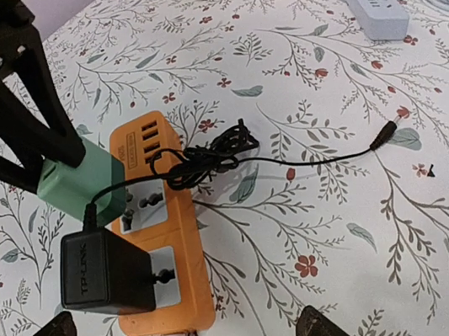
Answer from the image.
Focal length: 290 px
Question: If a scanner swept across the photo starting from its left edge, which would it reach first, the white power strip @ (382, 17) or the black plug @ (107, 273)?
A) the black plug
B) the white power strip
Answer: A

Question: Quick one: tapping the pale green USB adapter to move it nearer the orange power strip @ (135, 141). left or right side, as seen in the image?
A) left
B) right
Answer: A

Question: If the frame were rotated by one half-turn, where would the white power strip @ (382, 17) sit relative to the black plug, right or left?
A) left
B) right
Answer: A

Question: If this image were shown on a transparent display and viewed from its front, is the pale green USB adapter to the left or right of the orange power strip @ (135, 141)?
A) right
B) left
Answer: B

